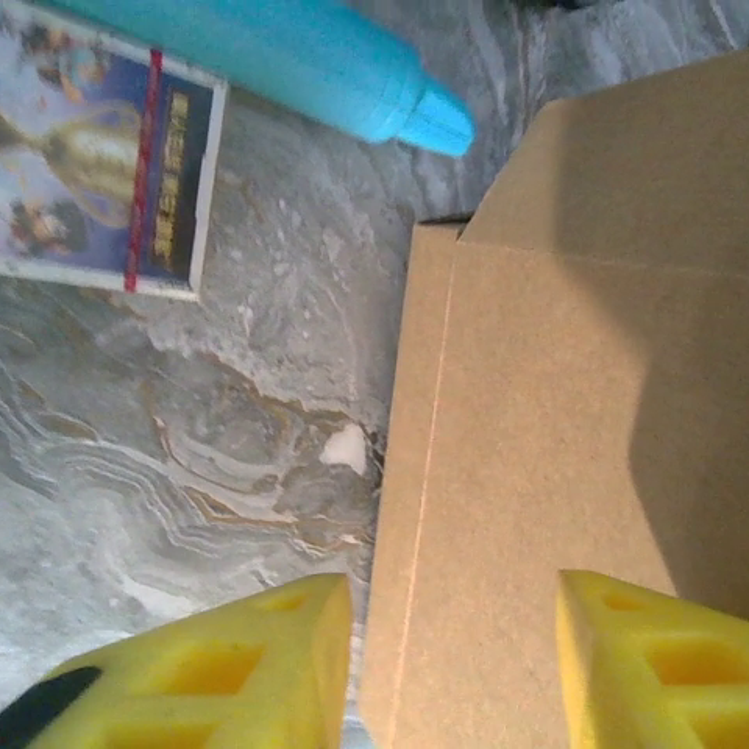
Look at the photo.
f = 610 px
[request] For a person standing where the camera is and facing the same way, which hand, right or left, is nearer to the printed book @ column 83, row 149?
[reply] left
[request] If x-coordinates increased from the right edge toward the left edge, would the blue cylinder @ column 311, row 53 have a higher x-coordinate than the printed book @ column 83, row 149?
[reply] no
